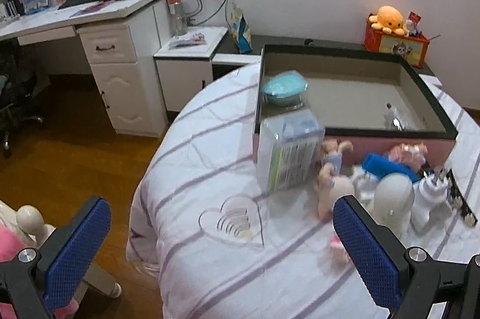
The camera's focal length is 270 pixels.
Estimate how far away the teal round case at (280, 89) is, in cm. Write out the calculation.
Actual size ≈ 6.8 cm
Endpoints: (261, 89), (306, 89)
Size in the image = 306 − 261 = 45 px
Depth = focal length × actual size ÷ size in the image = 270 × 6.8 ÷ 45 = 40.8 cm
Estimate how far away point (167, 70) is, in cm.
134.0
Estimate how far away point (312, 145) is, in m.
0.26
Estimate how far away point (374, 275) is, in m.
0.07
